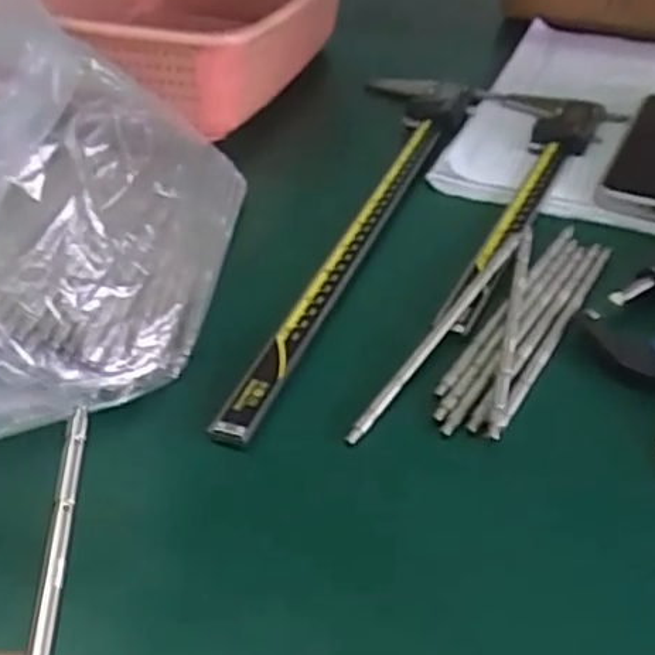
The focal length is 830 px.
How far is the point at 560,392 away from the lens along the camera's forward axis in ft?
1.133

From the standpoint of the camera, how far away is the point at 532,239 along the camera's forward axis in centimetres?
42.5

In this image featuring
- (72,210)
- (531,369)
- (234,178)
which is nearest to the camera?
(72,210)

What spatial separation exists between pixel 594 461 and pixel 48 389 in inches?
8.32

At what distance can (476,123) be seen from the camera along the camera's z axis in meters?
0.541

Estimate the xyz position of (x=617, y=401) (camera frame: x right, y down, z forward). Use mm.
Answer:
(119, 30, 339)

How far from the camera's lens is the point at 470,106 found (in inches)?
21.62

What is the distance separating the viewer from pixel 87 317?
0.307 metres

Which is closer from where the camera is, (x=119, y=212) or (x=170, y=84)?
(x=119, y=212)

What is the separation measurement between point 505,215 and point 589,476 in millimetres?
176

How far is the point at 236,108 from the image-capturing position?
490mm

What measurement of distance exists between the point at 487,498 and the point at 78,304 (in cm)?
17.0

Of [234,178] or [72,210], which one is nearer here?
[72,210]

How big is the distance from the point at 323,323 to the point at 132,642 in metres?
0.158

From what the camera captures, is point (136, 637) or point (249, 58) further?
point (249, 58)

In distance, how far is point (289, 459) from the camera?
317 millimetres

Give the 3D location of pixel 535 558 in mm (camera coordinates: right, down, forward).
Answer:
(77, 85, 303)

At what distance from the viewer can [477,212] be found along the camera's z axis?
0.464 meters

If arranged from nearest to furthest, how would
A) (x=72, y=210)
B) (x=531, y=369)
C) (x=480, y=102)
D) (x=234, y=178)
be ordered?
(x=72, y=210) < (x=531, y=369) < (x=234, y=178) < (x=480, y=102)

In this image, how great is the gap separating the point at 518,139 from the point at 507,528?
0.289 m

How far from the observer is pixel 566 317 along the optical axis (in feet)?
1.256

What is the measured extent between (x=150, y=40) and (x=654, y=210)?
0.280 meters

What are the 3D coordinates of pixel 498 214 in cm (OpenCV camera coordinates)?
(9.4, -6.2, 45.6)
